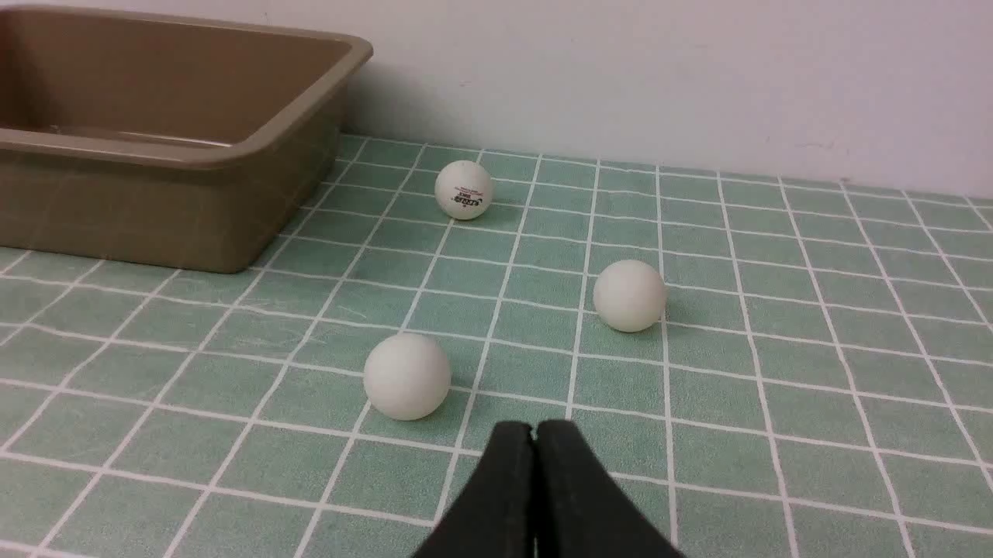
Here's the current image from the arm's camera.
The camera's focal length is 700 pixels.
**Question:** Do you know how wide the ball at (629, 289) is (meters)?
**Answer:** Somewhere near 0.039 meters.

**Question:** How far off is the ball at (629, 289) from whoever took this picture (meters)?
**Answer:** It's 0.378 meters away.

